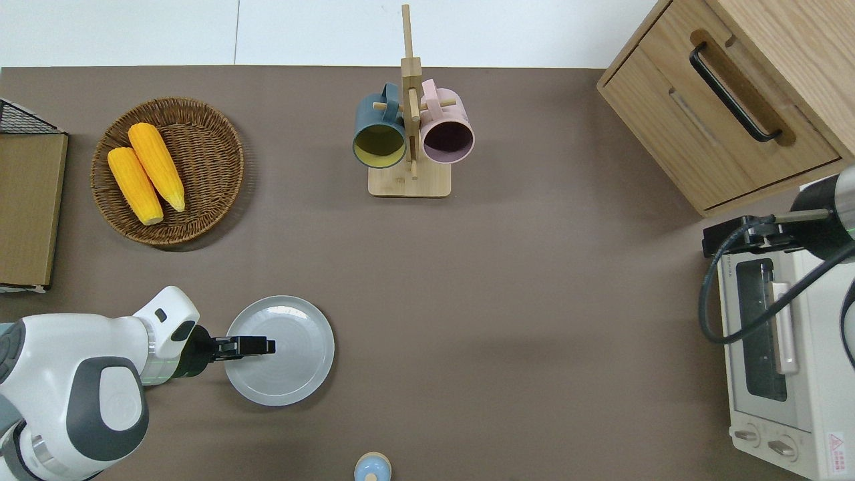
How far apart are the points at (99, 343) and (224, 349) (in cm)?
17.5
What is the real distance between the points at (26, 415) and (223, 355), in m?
0.245
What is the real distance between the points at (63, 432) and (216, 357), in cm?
23.7
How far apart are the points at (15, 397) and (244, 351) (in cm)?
25.8
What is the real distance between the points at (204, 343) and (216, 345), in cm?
2.1
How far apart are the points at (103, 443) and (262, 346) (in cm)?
25.1
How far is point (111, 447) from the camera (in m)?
0.470
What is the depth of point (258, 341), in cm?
69.9
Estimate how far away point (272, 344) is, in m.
0.742
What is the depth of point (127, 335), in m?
0.548
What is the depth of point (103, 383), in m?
0.483
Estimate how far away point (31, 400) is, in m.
0.450
